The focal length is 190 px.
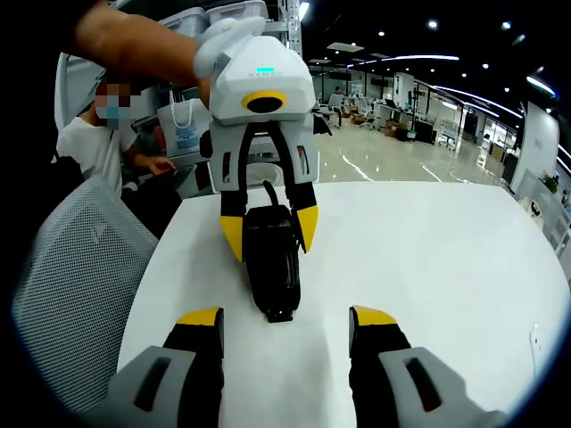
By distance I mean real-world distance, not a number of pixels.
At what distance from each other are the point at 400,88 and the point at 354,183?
5674 millimetres

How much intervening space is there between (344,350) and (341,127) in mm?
4777

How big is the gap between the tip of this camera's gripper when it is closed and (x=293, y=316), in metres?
0.055

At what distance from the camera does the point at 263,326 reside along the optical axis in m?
0.162

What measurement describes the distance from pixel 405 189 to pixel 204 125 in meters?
0.777

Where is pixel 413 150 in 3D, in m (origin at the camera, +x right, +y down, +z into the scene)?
(2.617, -1.474, 3.095)

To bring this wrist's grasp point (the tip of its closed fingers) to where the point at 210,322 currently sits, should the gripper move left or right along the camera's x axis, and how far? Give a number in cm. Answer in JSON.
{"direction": "left", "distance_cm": 4.6}

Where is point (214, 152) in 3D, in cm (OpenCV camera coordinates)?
(-6.5, -6.1, 15.0)

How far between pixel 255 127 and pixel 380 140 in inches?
164.07

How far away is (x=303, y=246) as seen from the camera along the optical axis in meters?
0.188

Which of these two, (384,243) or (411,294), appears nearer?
(411,294)

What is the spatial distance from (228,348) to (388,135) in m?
4.720

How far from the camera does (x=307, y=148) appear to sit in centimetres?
16.1

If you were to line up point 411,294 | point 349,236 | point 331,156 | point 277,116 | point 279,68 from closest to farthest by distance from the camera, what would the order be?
1. point 279,68
2. point 277,116
3. point 411,294
4. point 349,236
5. point 331,156

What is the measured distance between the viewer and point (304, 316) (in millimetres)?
170

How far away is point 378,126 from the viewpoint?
3924 mm

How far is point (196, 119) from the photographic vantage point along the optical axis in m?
0.642

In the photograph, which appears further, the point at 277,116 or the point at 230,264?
the point at 230,264

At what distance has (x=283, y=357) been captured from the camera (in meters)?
0.137

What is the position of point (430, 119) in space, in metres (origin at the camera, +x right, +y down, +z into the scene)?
(3.761, -2.690, 3.358)

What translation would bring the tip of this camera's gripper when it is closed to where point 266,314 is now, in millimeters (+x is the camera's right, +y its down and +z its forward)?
(-24, 27, 37)

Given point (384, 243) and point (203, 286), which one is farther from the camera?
point (384, 243)

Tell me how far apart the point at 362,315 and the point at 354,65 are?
6.243 metres

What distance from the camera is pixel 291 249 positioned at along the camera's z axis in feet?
0.495

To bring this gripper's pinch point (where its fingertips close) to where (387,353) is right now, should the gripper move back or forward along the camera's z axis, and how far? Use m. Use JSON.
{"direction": "back", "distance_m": 0.075}

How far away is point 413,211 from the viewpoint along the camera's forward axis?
0.290 m

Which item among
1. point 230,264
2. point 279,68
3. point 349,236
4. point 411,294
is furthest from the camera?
point 349,236
